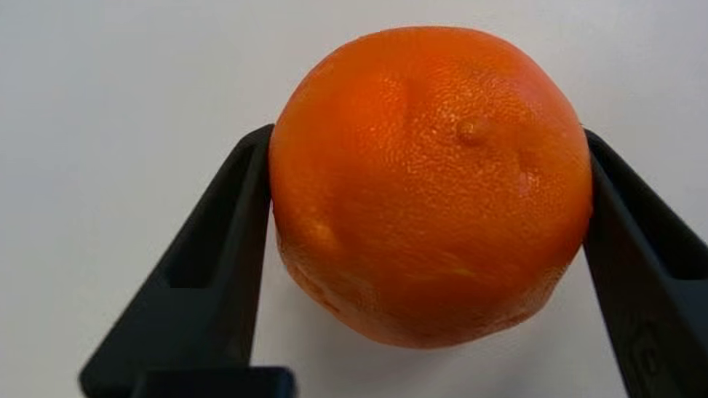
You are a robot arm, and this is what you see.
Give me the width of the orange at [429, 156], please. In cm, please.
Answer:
around 6.1 cm
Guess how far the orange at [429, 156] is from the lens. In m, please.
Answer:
around 0.079 m
